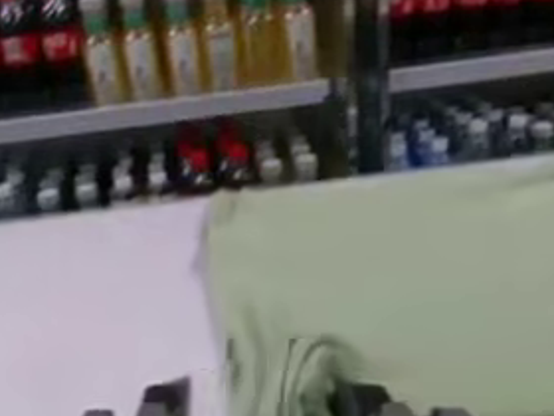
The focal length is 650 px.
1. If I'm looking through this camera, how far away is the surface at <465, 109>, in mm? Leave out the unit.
1447
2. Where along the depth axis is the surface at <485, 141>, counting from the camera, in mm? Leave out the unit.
1318
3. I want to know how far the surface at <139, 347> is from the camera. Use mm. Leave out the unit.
343
